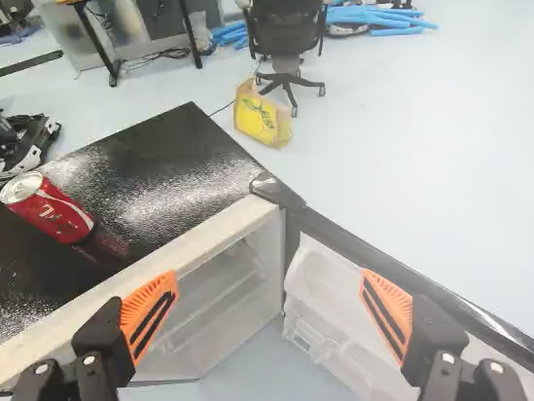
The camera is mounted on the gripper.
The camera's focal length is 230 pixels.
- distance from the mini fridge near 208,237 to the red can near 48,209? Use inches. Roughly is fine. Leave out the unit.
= 8
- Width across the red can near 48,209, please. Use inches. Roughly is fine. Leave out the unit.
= 2
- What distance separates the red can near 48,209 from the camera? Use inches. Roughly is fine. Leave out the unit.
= 12
